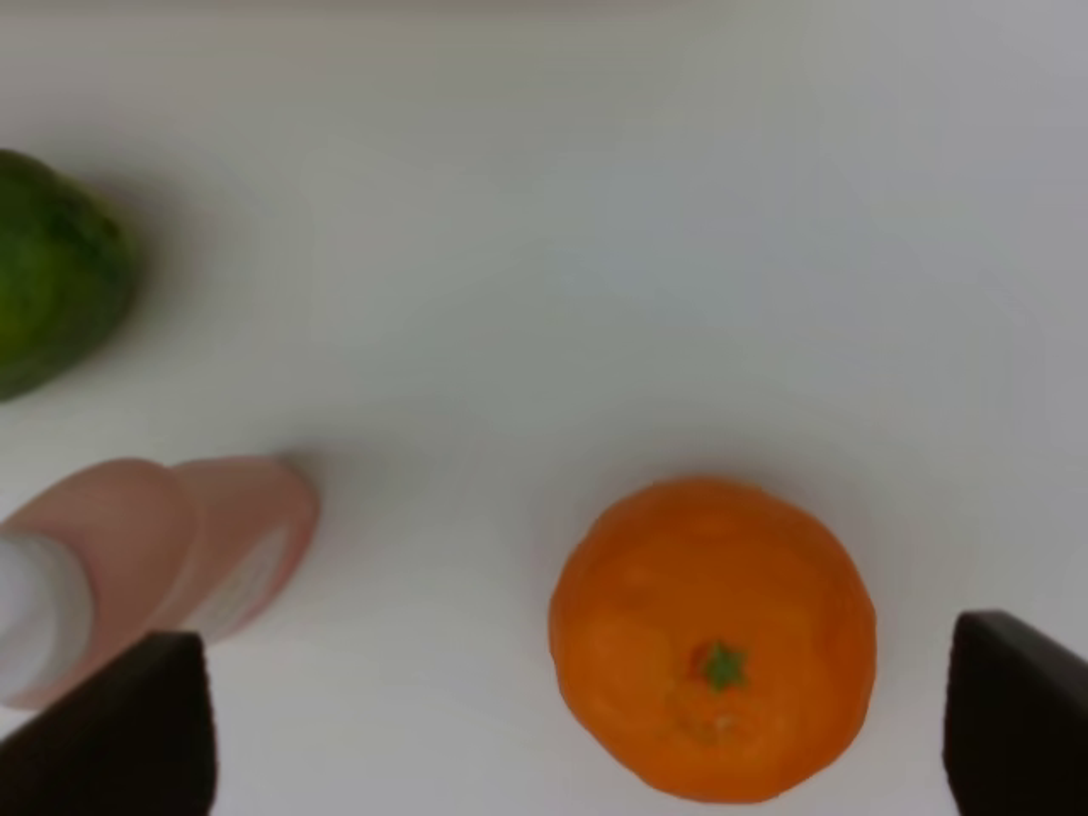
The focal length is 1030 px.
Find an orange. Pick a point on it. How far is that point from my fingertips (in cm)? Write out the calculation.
Where the fingertips would meet: pixel (569, 668), depth ≈ 12.0 cm
Orange: pixel (711, 628), depth ≈ 22.1 cm
Ahead = object depth - fingertip depth = 22.1 - 12.0 = 10.1 cm
Right of the fingertips ≈ 3.2 cm
Down from the fingertips ≈ 1.7 cm
Total distance = √(ahead² + right² + down²) = √(10.1² + 3.2² + 1.7²) = 10.7 cm
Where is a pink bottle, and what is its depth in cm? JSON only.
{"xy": [133, 548], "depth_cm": 19.6}
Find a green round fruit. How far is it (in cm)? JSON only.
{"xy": [70, 276], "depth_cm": 24.4}
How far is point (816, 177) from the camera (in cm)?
27.7
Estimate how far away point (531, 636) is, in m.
0.273
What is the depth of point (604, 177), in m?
0.280
